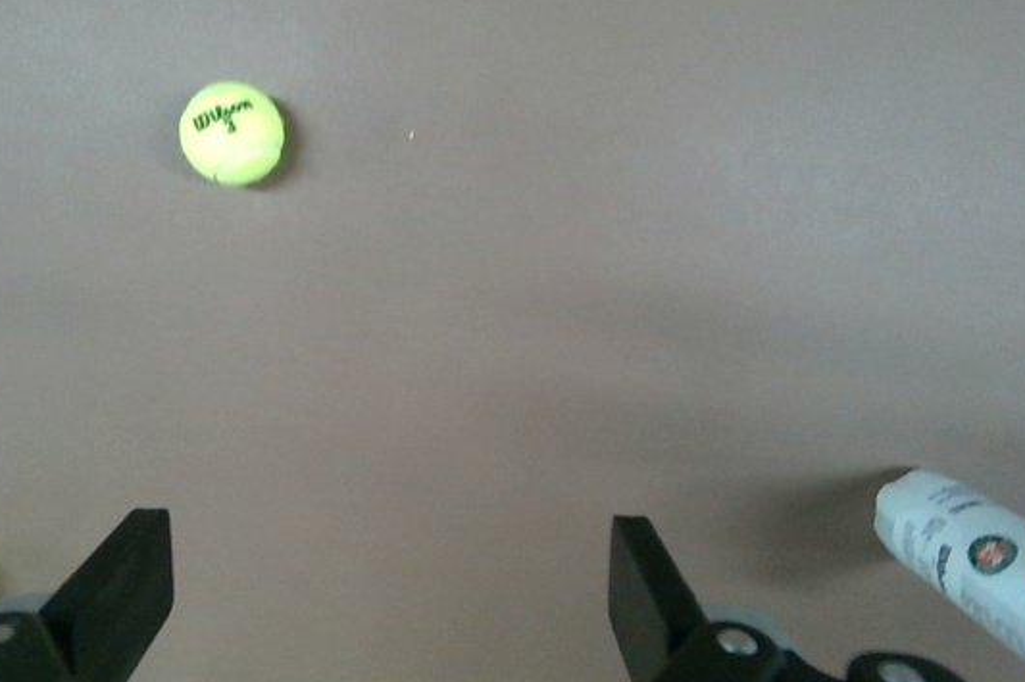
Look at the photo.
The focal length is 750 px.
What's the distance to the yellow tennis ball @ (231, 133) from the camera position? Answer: 48.2 centimeters from the camera.
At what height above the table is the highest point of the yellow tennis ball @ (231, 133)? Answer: It reaches 6.3 centimeters.
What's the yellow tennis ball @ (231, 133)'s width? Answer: About 6.7 centimeters.
